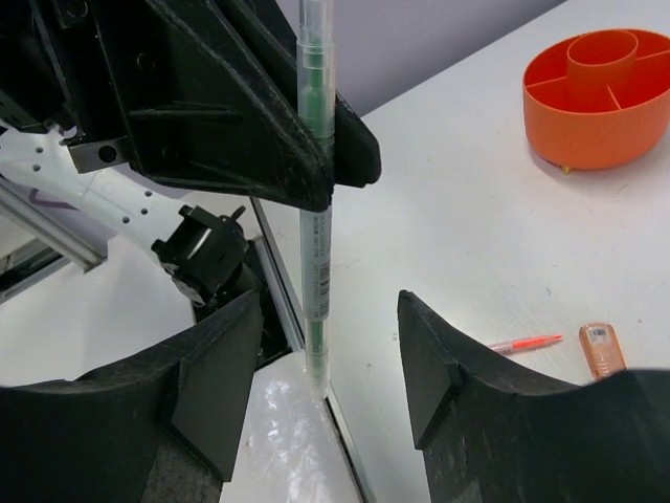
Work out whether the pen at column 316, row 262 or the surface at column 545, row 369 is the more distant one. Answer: the surface at column 545, row 369
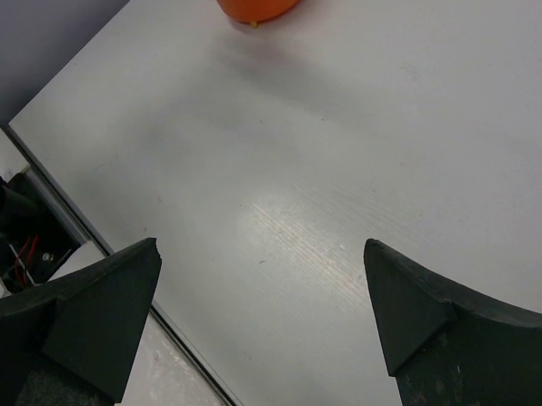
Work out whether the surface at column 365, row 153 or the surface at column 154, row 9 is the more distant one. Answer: the surface at column 154, row 9
